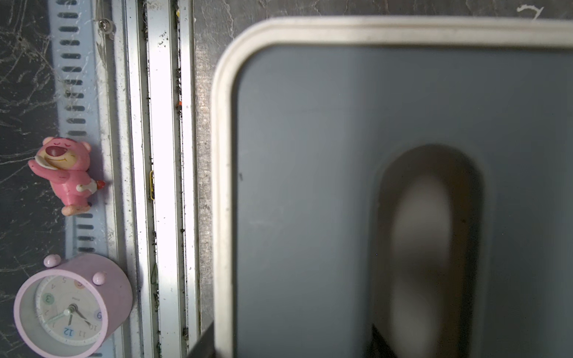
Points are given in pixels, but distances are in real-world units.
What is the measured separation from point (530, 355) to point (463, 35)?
0.288 feet

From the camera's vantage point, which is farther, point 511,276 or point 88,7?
point 88,7

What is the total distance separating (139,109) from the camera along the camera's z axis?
0.24 meters

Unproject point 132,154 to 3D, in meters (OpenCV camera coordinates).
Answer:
(-0.150, -0.022, 0.248)

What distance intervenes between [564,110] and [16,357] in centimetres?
45.8

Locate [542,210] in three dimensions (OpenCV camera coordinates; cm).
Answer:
(7.1, 0.8, 6.6)

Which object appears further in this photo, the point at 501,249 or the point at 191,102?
the point at 191,102

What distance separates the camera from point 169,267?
0.853ft

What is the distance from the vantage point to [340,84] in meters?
0.07

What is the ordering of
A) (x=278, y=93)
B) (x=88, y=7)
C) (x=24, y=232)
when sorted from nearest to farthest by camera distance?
(x=278, y=93), (x=88, y=7), (x=24, y=232)

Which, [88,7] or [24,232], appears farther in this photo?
[24,232]

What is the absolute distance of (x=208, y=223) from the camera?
0.828ft

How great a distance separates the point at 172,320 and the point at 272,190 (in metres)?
0.27

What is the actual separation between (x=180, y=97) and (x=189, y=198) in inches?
3.64

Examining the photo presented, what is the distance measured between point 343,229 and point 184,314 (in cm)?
26.6

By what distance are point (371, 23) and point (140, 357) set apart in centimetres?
34.9

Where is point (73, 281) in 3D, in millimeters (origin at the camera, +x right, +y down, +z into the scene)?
(-196, 88, 234)

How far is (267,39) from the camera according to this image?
6.5cm

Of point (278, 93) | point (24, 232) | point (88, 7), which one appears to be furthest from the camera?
point (24, 232)

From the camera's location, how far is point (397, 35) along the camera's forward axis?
6.3cm

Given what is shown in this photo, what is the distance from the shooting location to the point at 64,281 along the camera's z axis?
0.23 metres

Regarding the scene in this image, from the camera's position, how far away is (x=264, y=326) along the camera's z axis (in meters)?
0.07

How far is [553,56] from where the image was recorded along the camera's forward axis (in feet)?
0.21
